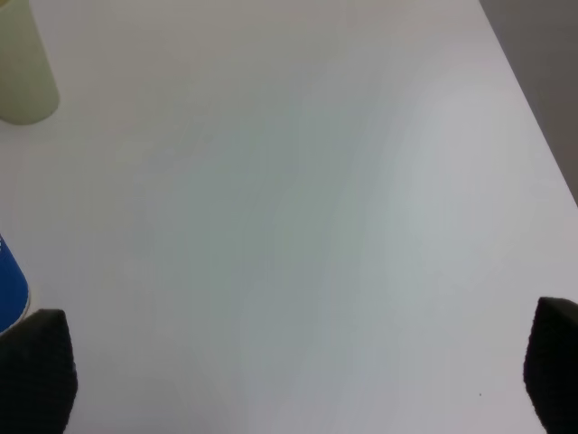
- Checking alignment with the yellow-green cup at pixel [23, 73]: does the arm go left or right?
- left
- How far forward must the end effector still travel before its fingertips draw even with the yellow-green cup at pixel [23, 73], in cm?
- around 31.7 cm
